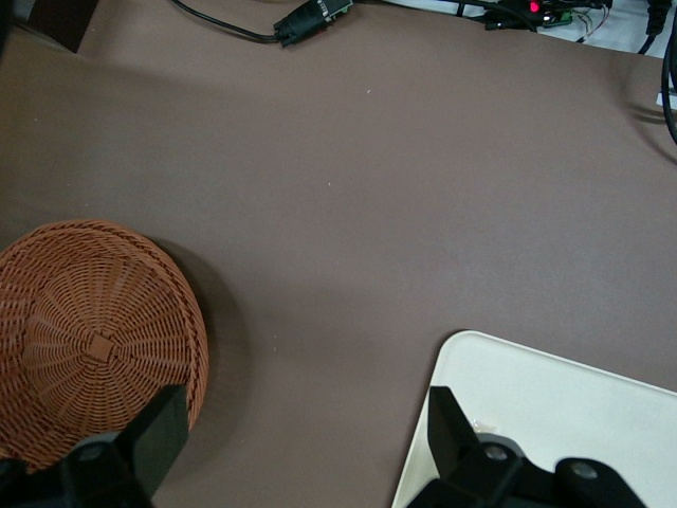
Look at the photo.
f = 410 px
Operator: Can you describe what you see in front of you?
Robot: A brownish-grey surface holds a round woven item on the left and a white, round-cornered tray at the lower right, with black cables and some electronics along the top and black gripper parts at the bottom.
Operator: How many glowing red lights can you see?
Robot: Just one.
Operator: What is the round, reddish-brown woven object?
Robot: It's a wicker basket.
Operator: Camera distance of pixel <170, 22>? Reply in plain English.
Robot: The camera is separated from pixel <170, 22> by 49.4 cm.
